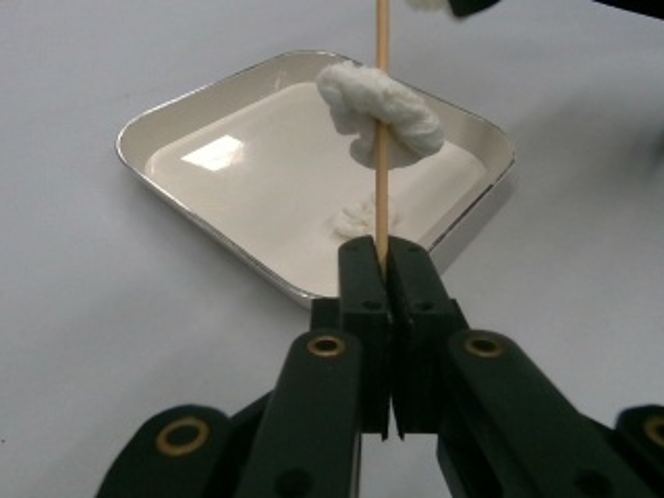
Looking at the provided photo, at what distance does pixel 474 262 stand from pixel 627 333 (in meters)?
0.064

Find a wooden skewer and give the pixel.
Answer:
(382, 164)

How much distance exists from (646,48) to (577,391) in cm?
35.1

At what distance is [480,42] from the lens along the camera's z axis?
1.160 ft

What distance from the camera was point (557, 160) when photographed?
0.250 metres

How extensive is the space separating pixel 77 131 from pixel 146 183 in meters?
0.078

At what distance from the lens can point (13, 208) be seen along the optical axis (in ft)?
0.638

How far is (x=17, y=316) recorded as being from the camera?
0.522 ft

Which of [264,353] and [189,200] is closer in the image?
[264,353]

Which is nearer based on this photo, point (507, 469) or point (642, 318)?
point (507, 469)

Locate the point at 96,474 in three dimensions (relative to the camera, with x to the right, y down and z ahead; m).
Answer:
(-0.067, 0.064, 0.127)

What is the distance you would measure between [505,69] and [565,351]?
0.234 meters

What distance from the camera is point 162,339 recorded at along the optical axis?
6.20 inches

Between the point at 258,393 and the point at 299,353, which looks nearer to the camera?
the point at 299,353

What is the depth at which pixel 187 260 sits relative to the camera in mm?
183

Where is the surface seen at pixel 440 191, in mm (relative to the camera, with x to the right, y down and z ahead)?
(53, -28, 221)

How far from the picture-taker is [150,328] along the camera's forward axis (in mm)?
160

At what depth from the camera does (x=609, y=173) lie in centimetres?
24.6
